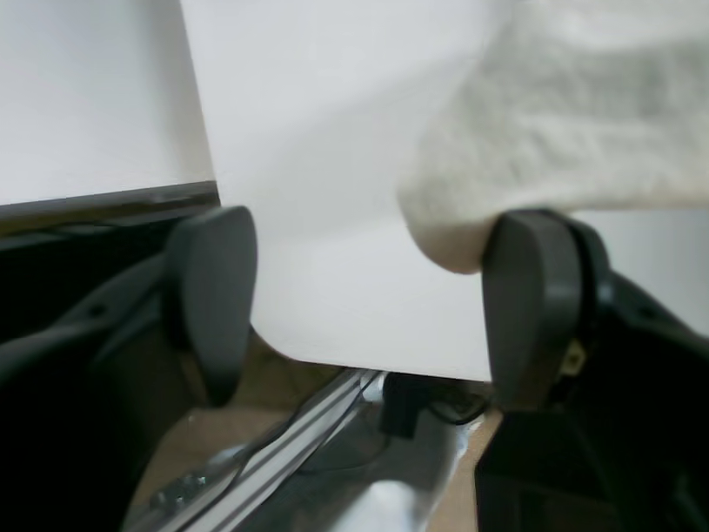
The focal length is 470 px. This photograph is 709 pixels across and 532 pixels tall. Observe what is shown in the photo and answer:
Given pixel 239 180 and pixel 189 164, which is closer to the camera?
pixel 239 180

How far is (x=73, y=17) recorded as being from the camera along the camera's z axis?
0.461 m

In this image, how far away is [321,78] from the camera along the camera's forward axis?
277 mm

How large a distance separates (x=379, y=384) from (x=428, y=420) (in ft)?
0.394

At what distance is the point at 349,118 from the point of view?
0.272 metres

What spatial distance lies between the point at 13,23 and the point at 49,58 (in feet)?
0.118

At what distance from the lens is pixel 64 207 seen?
481mm

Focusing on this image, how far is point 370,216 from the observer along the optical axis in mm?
277

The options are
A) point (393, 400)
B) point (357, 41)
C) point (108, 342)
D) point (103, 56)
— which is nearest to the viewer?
point (108, 342)

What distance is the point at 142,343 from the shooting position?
78 mm

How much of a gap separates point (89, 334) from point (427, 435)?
82.0 cm

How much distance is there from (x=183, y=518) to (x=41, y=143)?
0.436 meters

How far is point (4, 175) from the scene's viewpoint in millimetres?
445

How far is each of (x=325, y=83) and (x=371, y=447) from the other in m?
0.634

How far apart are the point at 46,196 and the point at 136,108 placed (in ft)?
0.414

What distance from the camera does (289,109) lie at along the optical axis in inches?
11.67

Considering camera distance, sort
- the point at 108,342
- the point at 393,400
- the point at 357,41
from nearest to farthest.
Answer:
the point at 108,342 → the point at 357,41 → the point at 393,400

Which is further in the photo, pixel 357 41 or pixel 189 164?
pixel 189 164

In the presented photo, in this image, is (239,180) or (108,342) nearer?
(108,342)

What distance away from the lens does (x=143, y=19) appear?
1.647ft

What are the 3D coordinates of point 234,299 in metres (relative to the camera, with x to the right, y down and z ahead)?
(-0.026, 0.007, 0.104)

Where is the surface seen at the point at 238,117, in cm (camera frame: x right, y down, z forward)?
(-7.8, -10.0, 32.5)

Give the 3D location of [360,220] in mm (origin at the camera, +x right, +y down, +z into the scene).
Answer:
(4, -27, 282)
